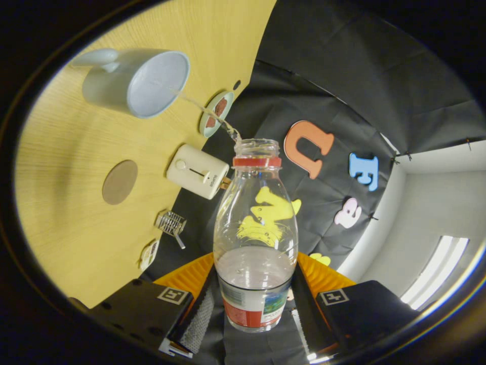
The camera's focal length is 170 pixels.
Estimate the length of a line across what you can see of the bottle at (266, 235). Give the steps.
Physical span ≈ 5.5 cm
Endpoints: (213, 235), (297, 235)
Span in pixels = 297 - 213 = 84 px
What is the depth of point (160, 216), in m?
0.524
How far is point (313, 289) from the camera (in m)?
0.078
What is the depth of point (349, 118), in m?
0.937
